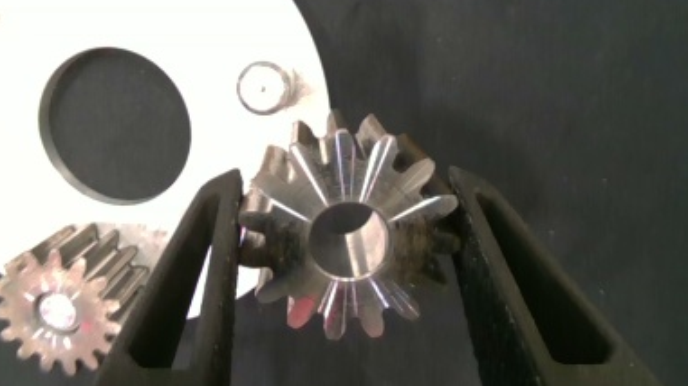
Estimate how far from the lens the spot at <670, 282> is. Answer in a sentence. The camera sees the spot at <670, 282> at a depth of 20.1 cm.
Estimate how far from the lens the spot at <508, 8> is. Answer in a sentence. The camera sees the spot at <508, 8> at a depth of 17.9 cm.
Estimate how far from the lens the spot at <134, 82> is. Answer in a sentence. The camera sees the spot at <134, 82> at a depth of 18.3 cm.
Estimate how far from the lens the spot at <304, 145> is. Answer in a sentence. The camera sees the spot at <304, 145> at a depth of 11.0 cm.
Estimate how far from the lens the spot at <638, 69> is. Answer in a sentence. The camera sees the spot at <638, 69> at a depth of 18.4 cm.
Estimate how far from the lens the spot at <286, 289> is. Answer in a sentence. The camera sees the spot at <286, 289> at a depth of 11.3 cm.
